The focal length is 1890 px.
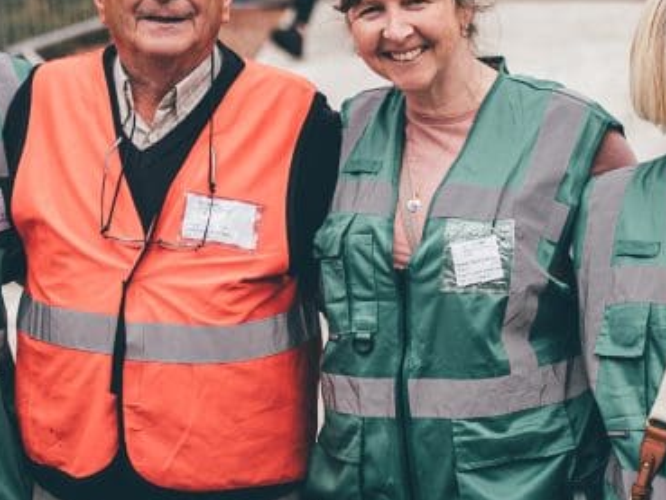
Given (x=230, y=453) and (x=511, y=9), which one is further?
(x=511, y=9)

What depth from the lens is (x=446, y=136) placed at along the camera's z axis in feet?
10.7

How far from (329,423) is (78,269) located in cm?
50

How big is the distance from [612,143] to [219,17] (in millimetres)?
715

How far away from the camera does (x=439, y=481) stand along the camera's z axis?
3.13 meters

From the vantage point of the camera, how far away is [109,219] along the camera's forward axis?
3.20 metres

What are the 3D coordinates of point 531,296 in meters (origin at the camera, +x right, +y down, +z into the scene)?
(0.33, 0.08, 3.12)

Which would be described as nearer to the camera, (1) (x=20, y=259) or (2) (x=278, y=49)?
(1) (x=20, y=259)

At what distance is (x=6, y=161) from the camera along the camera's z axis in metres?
3.36

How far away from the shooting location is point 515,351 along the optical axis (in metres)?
3.12

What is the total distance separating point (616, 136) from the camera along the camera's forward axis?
329cm

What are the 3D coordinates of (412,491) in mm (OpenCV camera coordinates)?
(133, 405, 3157)

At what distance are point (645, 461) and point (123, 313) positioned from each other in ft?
2.92

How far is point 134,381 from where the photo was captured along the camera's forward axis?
3.13 metres

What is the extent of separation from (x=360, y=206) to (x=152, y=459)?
0.55 metres

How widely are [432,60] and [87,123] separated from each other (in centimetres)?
61

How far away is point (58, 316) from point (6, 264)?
0.25m

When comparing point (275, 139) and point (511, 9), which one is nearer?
point (275, 139)

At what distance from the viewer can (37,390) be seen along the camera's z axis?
10.6ft

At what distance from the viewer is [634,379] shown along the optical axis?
3031 millimetres

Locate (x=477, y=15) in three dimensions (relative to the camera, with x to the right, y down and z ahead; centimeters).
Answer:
(25, -40, 328)
